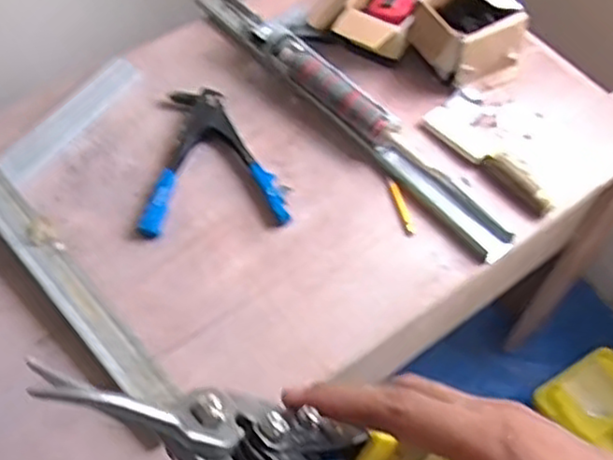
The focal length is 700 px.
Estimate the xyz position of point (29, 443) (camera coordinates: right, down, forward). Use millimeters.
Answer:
(-298, 230, 755)

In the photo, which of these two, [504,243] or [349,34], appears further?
[349,34]

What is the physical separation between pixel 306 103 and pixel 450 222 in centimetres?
28.5

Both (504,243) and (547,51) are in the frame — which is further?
(547,51)

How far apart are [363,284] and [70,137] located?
19.03 inches

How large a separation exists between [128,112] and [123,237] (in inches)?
8.78

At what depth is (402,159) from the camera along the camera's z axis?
979mm

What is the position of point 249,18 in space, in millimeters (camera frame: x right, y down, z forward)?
(-91, -334, 1112)

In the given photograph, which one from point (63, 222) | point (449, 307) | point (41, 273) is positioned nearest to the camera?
point (41, 273)

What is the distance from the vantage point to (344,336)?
86.2cm

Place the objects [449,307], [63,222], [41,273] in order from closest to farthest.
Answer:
[41,273] < [63,222] < [449,307]

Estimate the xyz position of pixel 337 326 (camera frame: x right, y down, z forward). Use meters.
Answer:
(0.039, 0.119, 0.869)

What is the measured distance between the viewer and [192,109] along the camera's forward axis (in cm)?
102.4

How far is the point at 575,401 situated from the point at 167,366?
0.898m

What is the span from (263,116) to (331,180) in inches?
5.98

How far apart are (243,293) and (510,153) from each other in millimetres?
444

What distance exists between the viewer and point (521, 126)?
1.048 meters

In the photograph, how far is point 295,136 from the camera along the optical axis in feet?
3.367

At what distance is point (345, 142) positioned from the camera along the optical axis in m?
1.010

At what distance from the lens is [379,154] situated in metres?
0.986

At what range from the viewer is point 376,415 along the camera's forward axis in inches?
10.35

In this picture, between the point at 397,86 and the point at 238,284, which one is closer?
the point at 238,284

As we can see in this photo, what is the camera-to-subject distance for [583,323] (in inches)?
64.75
